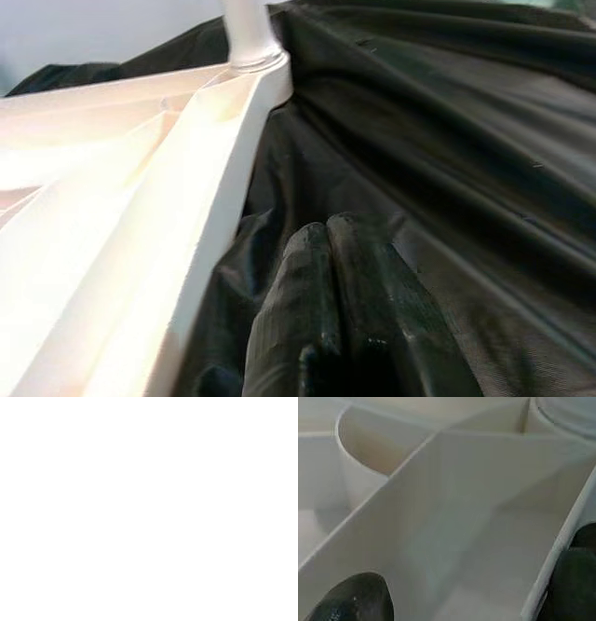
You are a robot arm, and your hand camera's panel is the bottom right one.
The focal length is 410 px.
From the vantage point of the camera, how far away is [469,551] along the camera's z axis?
6.11 inches

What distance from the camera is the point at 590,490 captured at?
0.13 metres

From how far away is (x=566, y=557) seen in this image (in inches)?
3.72

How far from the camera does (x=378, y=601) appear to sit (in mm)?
90

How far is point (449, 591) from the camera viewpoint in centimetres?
14.5

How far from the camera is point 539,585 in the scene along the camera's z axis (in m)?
0.10

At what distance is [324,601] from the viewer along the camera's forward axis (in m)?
0.08

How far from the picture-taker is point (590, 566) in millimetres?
89

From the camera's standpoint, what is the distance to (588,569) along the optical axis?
0.09 metres
